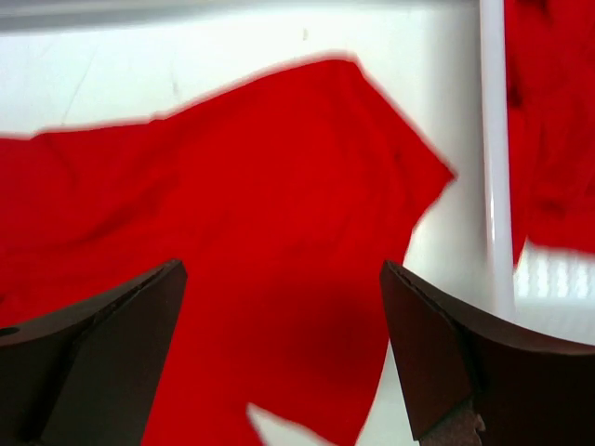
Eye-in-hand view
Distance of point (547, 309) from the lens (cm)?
Around 30.1 cm
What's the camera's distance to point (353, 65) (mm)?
Around 327 mm
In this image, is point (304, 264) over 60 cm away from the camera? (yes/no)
No
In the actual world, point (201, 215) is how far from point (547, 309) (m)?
Around 0.306 m
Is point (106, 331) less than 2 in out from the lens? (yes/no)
No
